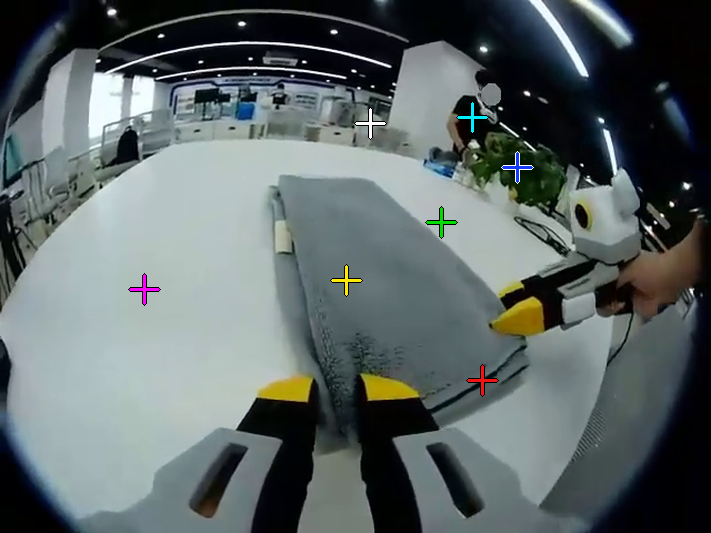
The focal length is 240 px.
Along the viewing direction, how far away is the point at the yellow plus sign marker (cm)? 17.5
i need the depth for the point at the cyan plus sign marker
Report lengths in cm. 132.3
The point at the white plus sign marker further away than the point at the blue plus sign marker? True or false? true
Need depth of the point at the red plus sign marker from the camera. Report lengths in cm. 12.5
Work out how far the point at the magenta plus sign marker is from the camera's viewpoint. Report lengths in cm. 14.3
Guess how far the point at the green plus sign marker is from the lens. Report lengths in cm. 38.6
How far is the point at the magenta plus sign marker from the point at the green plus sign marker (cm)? 42.7
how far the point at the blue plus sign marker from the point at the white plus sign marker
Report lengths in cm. 284.0
